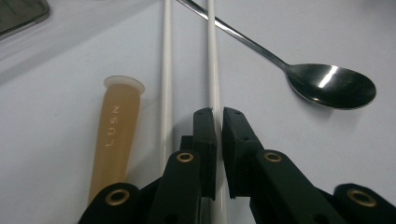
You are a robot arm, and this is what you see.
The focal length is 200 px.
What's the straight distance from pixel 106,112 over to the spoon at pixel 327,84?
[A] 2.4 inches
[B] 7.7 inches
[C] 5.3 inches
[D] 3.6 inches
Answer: [C] 5.3 inches
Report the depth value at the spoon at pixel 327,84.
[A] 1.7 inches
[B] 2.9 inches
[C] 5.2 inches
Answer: [C] 5.2 inches
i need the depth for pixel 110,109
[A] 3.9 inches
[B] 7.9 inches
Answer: [A] 3.9 inches
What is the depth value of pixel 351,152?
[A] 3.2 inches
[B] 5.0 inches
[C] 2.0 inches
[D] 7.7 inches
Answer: [B] 5.0 inches
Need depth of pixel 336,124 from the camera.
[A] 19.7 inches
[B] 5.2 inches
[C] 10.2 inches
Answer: [B] 5.2 inches
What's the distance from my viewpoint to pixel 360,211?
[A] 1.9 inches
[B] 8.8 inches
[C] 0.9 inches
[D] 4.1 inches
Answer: [A] 1.9 inches
